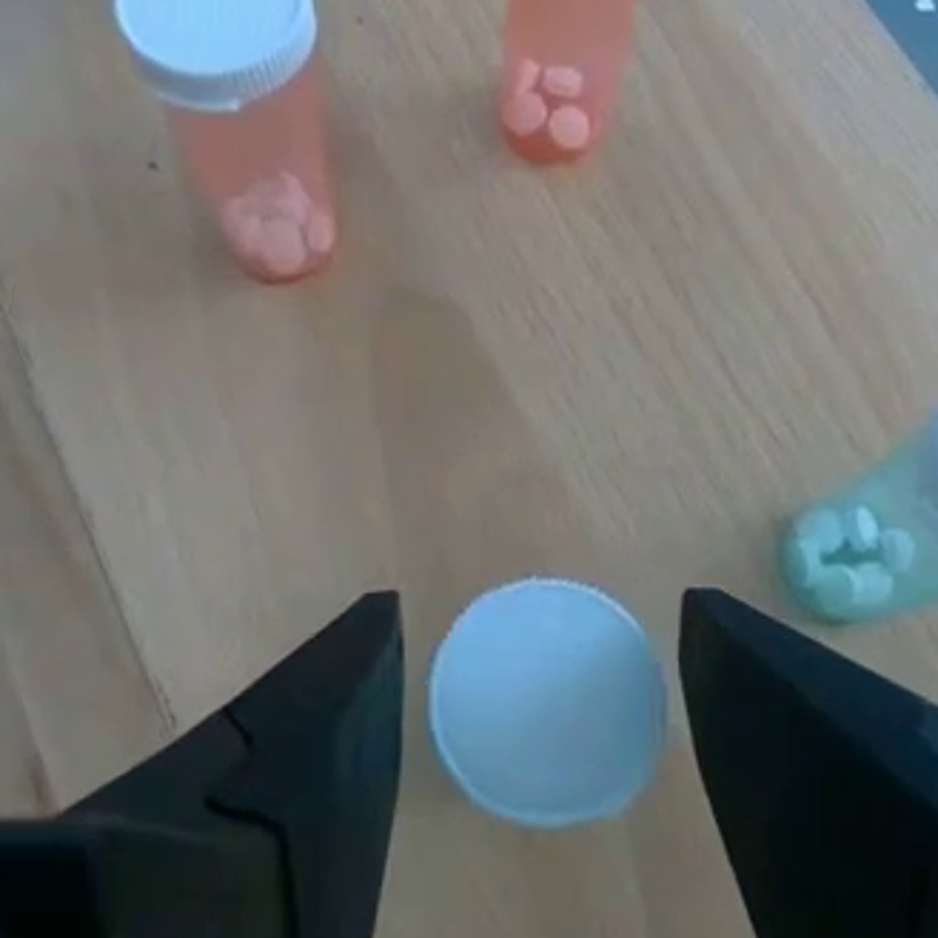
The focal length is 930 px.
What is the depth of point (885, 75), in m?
0.199
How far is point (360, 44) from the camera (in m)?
0.195
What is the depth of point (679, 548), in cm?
16.7
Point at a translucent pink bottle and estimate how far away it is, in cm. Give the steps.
Position in the image: (568, 81)
Endpoints: (506, 51), (625, 62)
Span in pixels = sqrt((625 - 506)^2 + (62 - 51)^2) = 120 px
Physical span ≈ 2.3 cm
Depth = focal length * physical span / span in pixels = 930 * 2.3 / 120 = 17.8 cm
